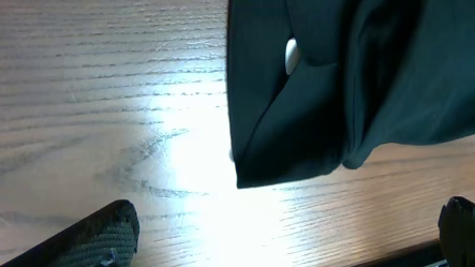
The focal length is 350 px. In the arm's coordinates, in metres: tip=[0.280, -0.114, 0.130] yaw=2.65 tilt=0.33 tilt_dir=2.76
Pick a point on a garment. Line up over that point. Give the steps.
Garment: pixel (443, 16)
Where the gripper would land: (214, 58)
Gap right in the picture ~ 0.146 m
Gap up in the picture ~ 0.025 m
Picture right, in the arm's axes = (cos(yaw), sin(yaw)) = (cos(2.65), sin(2.65)) = (-0.882, 0.472)
Picture up, in the arm's axes = (-sin(yaw), cos(yaw)) = (-0.472, -0.882)
Move = gap right * picture right + gap up * picture up = 0.146 * (-0.882, 0.472) + 0.025 * (-0.472, -0.882) = (-0.141, 0.047) m
Goal = tip + move = (0.280, -0.114) + (-0.141, 0.047) = (0.139, -0.067) m
Length of the move = sqrt((-0.141)**2 + 0.047**2) = 0.149 m
Lined up before the move (within 0.02 m)? 0.149 >= 0.02, so no
